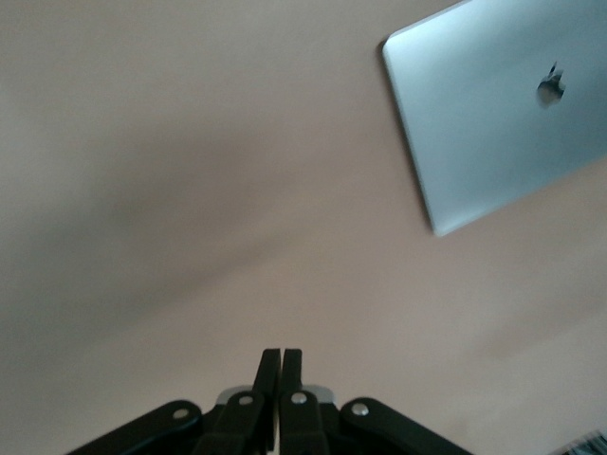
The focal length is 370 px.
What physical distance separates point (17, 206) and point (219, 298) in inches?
7.71

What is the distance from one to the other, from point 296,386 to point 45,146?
29.4 cm

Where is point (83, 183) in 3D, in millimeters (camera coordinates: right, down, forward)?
(-191, -42, 314)

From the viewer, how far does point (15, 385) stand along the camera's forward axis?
0.376m

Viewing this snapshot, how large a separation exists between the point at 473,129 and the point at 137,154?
323 millimetres

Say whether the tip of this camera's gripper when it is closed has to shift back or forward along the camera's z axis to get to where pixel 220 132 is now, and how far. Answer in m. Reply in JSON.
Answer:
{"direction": "forward", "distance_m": 0.158}

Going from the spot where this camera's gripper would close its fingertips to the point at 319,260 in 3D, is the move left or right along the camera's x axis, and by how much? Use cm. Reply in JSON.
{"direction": "right", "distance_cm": 2.4}

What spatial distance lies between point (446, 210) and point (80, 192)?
14.21 inches

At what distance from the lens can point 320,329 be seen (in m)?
0.436

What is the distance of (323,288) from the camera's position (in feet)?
1.358

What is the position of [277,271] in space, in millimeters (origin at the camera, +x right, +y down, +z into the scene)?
(-31, 43, 392)

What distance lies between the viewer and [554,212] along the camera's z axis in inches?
17.55

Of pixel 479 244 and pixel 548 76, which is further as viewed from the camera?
pixel 479 244

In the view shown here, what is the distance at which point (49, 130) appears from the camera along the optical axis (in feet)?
0.959

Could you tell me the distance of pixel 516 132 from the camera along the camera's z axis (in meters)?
0.384

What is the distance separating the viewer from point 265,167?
0.344 metres

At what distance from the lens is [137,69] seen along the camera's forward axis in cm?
28.9

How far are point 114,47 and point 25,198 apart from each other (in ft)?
0.485

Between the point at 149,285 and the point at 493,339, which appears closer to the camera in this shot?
the point at 149,285

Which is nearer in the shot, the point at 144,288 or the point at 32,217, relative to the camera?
the point at 32,217

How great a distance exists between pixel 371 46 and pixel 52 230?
1.069ft

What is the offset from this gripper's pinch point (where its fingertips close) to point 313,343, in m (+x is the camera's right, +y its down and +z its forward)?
(0.019, 0.073, 0.279)

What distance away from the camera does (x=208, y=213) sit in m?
0.349

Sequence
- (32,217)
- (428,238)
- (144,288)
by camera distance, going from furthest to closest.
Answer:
1. (428,238)
2. (144,288)
3. (32,217)

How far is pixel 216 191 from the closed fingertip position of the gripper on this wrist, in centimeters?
21.8

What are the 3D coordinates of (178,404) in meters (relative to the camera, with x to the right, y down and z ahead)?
(-0.039, 0.053, 0.112)

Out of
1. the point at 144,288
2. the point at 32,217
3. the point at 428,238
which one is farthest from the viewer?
the point at 428,238
